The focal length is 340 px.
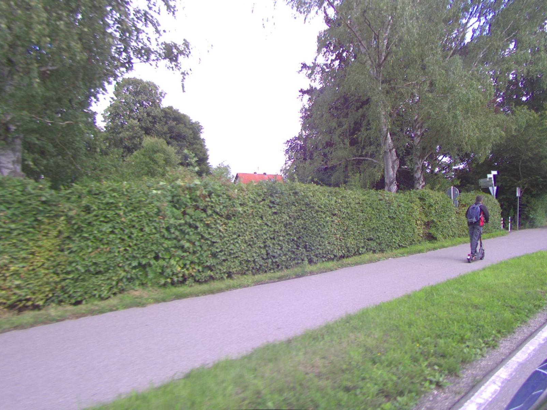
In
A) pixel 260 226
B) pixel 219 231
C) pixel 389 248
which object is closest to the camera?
pixel 219 231

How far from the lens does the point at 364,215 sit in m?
11.5

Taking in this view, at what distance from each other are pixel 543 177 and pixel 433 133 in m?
11.9

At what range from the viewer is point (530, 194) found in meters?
24.7

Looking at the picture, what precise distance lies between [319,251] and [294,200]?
1661 millimetres

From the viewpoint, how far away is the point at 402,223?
42.8 feet

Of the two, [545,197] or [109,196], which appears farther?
[545,197]

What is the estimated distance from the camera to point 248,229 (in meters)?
8.22

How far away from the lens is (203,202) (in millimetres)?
7656

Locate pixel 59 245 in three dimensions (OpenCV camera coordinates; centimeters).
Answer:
(-379, 68, 602)

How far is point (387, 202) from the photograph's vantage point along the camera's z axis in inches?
502

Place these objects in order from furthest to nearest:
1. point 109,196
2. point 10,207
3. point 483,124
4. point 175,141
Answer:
point 175,141, point 483,124, point 109,196, point 10,207

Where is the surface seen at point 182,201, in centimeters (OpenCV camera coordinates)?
(-203, -9, 759)

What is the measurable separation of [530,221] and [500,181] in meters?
3.37

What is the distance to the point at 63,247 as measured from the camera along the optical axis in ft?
19.6

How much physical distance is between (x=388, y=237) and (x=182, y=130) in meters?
45.5

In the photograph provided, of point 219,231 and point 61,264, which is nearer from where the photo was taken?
point 61,264

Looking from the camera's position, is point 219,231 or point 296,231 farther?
point 296,231

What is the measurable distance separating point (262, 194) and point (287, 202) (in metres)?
0.84

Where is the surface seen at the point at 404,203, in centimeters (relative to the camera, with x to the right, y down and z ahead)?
(505, -7, 1305)

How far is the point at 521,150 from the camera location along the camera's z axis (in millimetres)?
25129

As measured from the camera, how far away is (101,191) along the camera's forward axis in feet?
22.2

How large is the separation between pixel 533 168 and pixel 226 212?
85.2 feet
